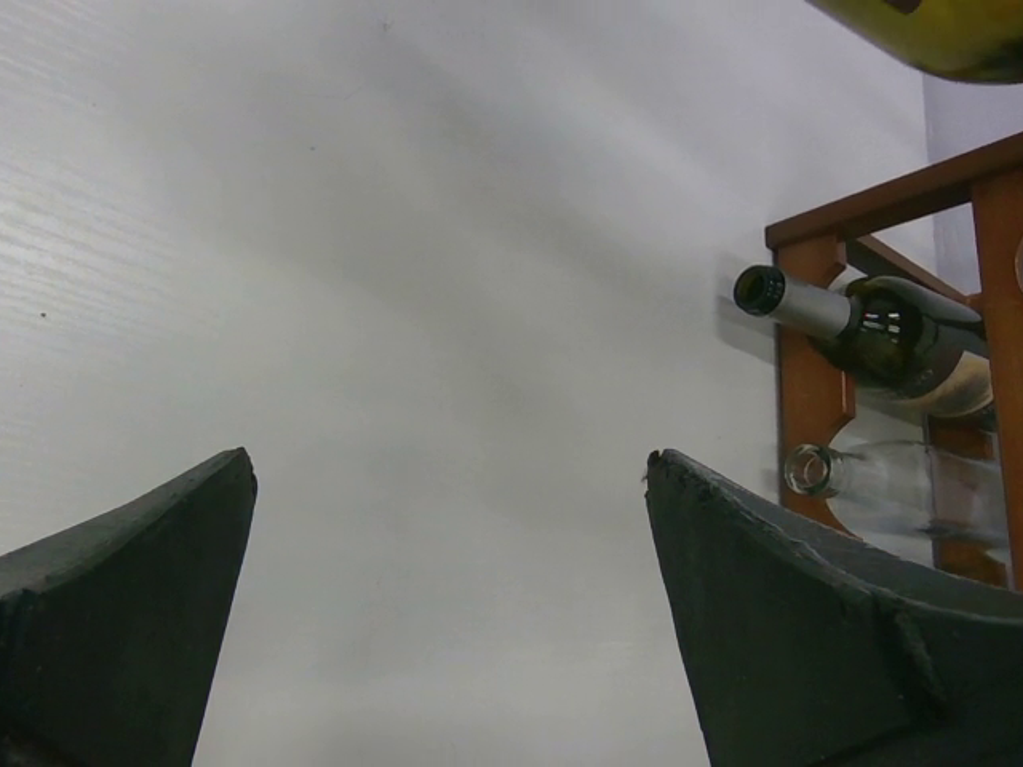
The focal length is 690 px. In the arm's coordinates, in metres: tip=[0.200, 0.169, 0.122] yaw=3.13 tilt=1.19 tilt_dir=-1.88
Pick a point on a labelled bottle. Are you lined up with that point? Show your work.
Labelled bottle: pixel (875, 480)
Going straight down, the gripper lands at: (258, 487)
Error right in the picture ~ 0.344 m
Error up in the picture ~ 0.013 m
Picture right, in the arm's axes = (cos(yaw), sin(yaw)) = (cos(3.13), sin(3.13)) = (-1.000, 0.012)
Picture up, in the arm's axes = (-sin(yaw), cos(yaw)) = (-0.012, -1.000)
Move = error right * picture right + error up * picture up = 0.344 * (-1.000, 0.012) + 0.013 * (-0.012, -1.000) = (-0.344, -0.009) m
Goal = tip + move = (0.200, 0.169) + (-0.344, -0.009) = (-0.144, 0.160) m
Length of the move = sqrt((-0.344)**2 + (-0.009)**2) = 0.344 m
Lined up (within 0.02 m)? 0.344 >= 0.02, so no
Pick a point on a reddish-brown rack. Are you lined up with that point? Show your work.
Reddish-brown rack: pixel (1003, 179)
Going straight down, the gripper lands at: (258, 487)
Error right in the picture ~ 0.332 m
Error up in the picture ~ 0.162 m
Picture right, in the arm's axes = (cos(yaw), sin(yaw)) = (cos(3.13), sin(3.13)) = (-1.000, 0.012)
Picture up, in the arm's axes = (-sin(yaw), cos(yaw)) = (-0.012, -1.000)
Move = error right * picture right + error up * picture up = 0.332 * (-1.000, 0.012) + 0.162 * (-0.012, -1.000) = (-0.334, -0.158) m
Goal = tip + move = (0.200, 0.169) + (-0.334, -0.158) = (-0.134, 0.011) m
Length of the move = sqrt((-0.334)**2 + (-0.158)**2) = 0.369 m
Lined up (within 0.02 m)? 0.369 >= 0.02, so no
